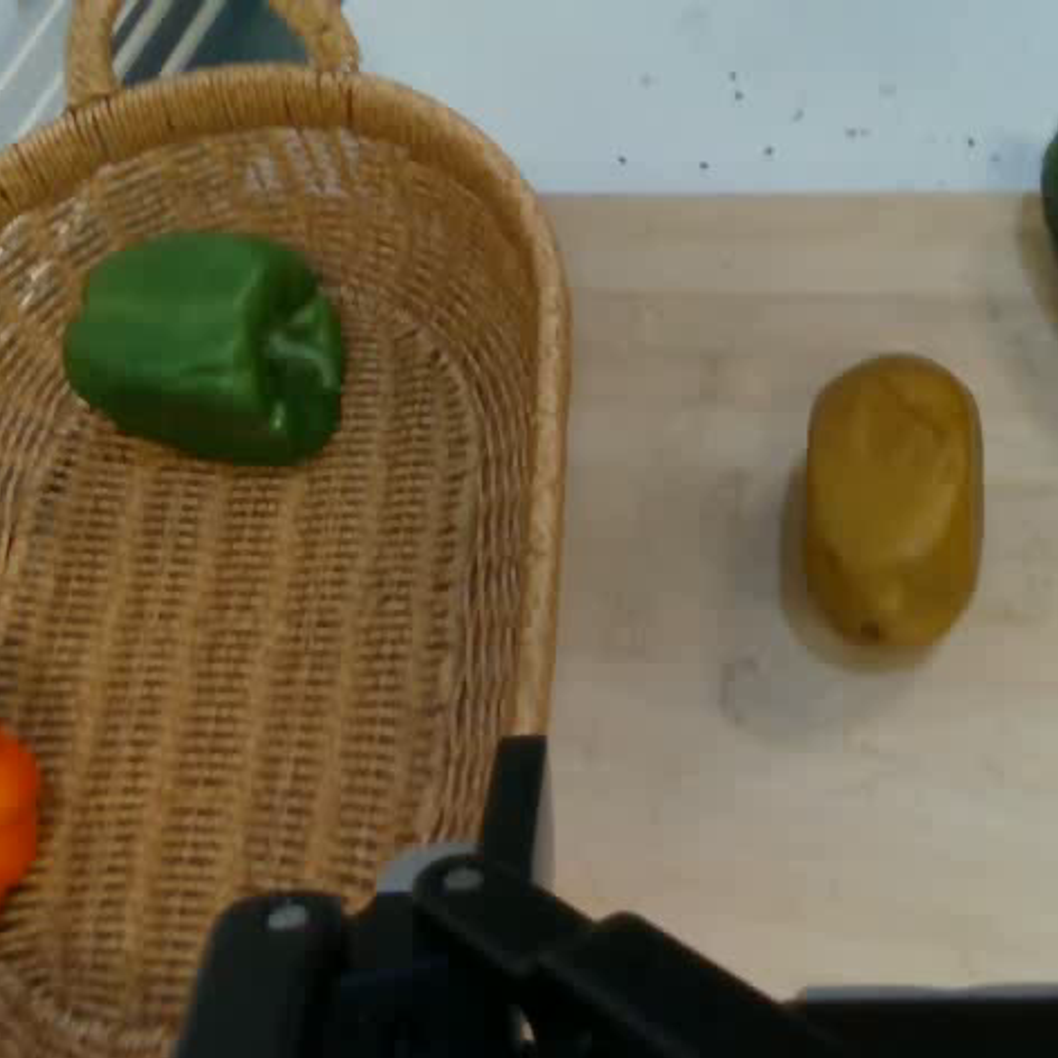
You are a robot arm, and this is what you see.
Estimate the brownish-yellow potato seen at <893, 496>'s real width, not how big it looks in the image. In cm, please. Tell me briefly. To grasp the brownish-yellow potato seen at <893, 496>, the gripper must open about 5 centimeters.
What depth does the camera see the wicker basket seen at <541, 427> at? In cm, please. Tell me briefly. From the viewpoint of this photo, the wicker basket seen at <541, 427> is 38 centimeters away.
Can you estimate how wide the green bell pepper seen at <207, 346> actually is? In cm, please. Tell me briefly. The breadth of the green bell pepper seen at <207, 346> is about 9 centimeters.
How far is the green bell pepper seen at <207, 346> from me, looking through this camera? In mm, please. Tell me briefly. The camera sees the green bell pepper seen at <207, 346> at a depth of 436 millimeters.
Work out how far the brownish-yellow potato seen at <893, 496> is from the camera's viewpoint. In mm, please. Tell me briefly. The estimated depth of the brownish-yellow potato seen at <893, 496> from the camera is 380 millimeters.
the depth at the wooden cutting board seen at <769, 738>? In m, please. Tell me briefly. The distance from the camera to the wooden cutting board seen at <769, 738> is 0.41 meters.
